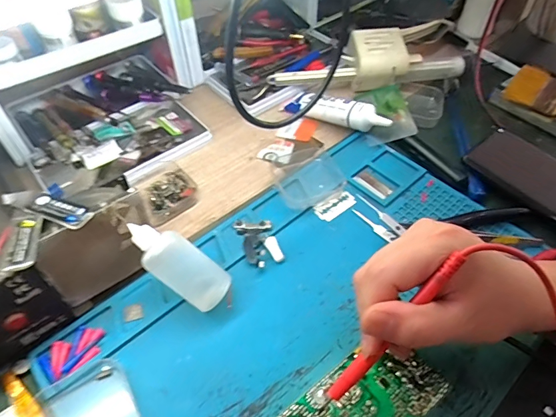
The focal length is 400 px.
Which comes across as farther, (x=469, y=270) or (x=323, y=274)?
(x=323, y=274)

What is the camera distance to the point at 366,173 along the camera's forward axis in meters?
0.409

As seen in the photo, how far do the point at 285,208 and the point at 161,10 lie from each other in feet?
0.830

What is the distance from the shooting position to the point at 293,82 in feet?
1.604

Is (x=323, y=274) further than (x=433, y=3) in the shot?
No

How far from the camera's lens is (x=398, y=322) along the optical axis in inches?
8.10

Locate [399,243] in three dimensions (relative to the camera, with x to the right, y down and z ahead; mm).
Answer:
(71, 21, 235)

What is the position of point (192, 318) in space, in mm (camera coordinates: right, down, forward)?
(-67, 86, 311)

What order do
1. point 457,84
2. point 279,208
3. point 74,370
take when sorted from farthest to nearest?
point 457,84, point 279,208, point 74,370

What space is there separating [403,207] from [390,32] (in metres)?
0.237

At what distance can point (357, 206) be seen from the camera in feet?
1.241

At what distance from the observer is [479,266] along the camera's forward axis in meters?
0.214

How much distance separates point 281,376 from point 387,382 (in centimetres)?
7.4

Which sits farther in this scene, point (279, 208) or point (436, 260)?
point (279, 208)

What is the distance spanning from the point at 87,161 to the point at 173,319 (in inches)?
8.50

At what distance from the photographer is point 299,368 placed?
0.945 feet

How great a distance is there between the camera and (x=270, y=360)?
11.56 inches

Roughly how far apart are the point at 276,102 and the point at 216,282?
26.7cm

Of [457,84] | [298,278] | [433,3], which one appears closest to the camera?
[298,278]

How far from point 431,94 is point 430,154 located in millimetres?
114

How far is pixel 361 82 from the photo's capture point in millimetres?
489

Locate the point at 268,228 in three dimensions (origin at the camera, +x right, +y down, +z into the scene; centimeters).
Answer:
(-0.9, 1.8, 36.0)

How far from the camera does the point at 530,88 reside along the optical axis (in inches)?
17.13
